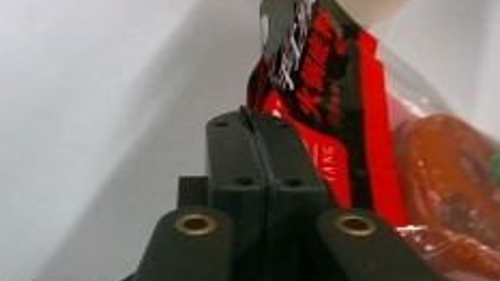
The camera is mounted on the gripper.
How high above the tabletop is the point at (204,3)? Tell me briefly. It's 0.0 cm up.
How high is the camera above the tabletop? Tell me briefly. It's 11.7 cm up.
